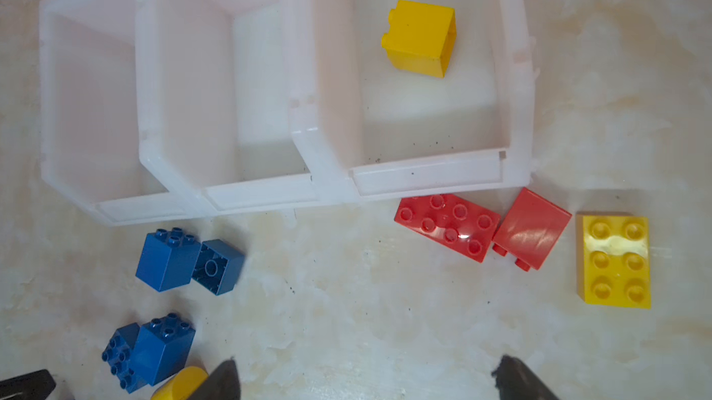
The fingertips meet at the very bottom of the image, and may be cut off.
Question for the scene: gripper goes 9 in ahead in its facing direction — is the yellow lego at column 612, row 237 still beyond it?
No
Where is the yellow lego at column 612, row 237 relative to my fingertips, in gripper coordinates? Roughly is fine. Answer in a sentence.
You'd move 6 in right, 1 in down and 4 in forward.
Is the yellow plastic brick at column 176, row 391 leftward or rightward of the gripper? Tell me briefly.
Left!
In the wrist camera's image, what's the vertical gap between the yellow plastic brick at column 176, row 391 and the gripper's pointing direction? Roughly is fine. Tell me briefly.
A correction of 7 in down.
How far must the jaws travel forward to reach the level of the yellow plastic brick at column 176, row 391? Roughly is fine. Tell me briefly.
Roughly 5 in.
